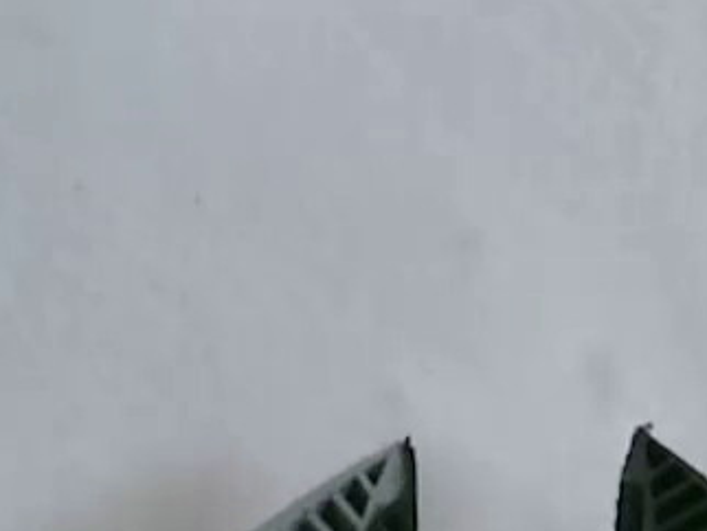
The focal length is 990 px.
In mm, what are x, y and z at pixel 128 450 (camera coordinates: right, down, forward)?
(-38, 32, 175)

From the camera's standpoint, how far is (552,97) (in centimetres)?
16.8

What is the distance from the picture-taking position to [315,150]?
17.4 centimetres

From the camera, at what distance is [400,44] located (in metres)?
0.17

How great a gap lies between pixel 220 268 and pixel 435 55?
0.05 metres

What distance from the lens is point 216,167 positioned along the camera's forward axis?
0.579ft

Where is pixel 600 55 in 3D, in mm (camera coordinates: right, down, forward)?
(42, -36, 167)

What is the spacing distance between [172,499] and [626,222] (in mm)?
91

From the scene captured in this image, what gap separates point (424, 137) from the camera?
0.563 ft

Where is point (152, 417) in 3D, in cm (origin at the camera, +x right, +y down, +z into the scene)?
(-3.4, 2.6, 17.5)

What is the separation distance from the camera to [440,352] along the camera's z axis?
169mm

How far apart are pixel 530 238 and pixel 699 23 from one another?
47 millimetres

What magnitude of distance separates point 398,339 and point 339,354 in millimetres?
11

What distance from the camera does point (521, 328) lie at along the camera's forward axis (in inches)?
6.60

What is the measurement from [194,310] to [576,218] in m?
0.07

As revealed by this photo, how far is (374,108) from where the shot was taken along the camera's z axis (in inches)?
6.81

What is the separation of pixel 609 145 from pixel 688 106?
1.5 centimetres

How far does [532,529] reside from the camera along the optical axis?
0.550 ft
